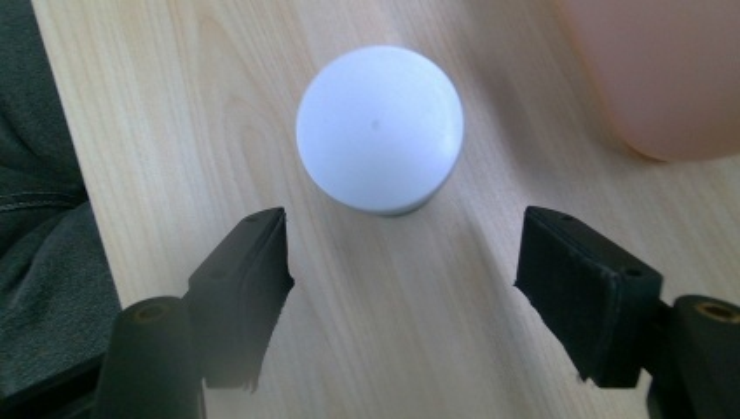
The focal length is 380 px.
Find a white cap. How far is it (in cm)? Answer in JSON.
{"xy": [379, 126], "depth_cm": 8.9}
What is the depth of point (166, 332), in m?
0.061
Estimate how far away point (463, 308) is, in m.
0.138
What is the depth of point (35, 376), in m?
0.208
